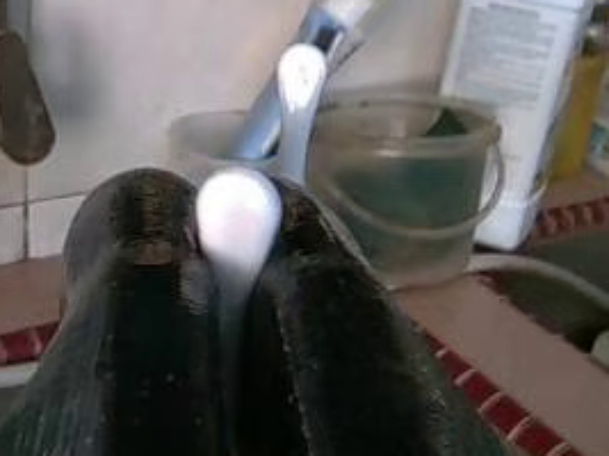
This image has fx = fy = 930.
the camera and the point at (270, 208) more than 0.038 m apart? yes
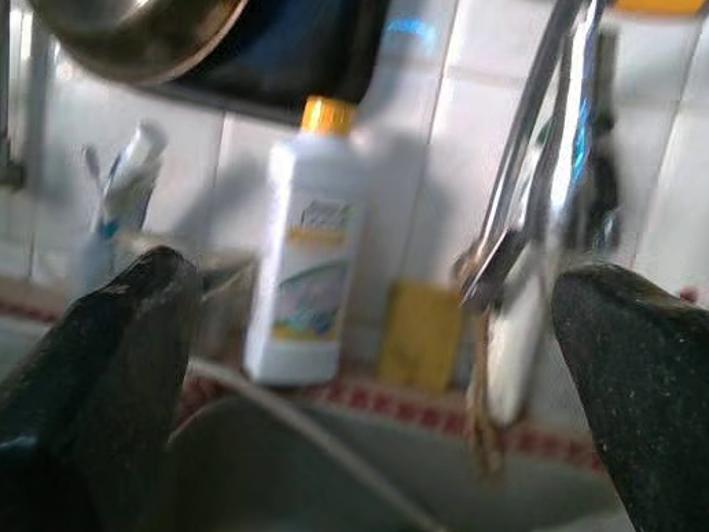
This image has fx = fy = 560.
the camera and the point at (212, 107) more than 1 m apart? no
